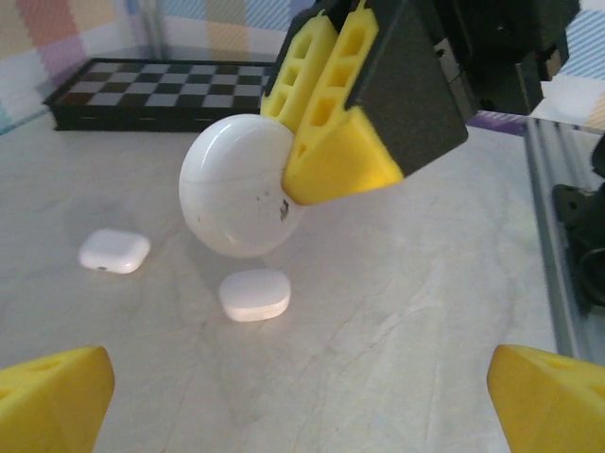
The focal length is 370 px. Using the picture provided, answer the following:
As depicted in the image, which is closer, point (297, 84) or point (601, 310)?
point (297, 84)

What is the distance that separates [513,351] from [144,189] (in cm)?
43.0

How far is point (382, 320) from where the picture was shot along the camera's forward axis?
318mm

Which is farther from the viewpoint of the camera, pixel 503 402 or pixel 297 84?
pixel 297 84

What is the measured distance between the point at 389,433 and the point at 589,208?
1.051ft

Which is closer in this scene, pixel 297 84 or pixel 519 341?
pixel 297 84

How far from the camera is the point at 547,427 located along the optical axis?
73 mm

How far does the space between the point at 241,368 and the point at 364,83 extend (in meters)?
0.24

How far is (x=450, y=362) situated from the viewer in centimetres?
29.1

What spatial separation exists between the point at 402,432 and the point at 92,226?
13.75 inches

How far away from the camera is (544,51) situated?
122 mm

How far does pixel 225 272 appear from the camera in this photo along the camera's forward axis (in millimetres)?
351

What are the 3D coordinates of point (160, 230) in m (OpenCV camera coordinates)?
(-0.144, 0.003, 0.390)

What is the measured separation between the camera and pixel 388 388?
0.28m

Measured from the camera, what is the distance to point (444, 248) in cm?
38.6

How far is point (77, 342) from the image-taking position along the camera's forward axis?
29.2cm

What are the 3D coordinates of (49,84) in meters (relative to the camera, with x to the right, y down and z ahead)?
(-0.400, -0.232, 0.594)

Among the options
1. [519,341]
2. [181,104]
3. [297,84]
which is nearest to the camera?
[297,84]

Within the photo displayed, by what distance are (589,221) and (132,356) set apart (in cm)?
45.0

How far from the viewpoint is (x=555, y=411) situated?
0.07 meters

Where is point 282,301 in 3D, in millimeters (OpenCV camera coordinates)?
(-12, 60, 303)

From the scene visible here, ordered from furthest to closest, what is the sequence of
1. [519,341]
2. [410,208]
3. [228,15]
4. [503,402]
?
[228,15] → [410,208] → [519,341] → [503,402]

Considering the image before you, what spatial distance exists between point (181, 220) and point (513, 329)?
0.34 m
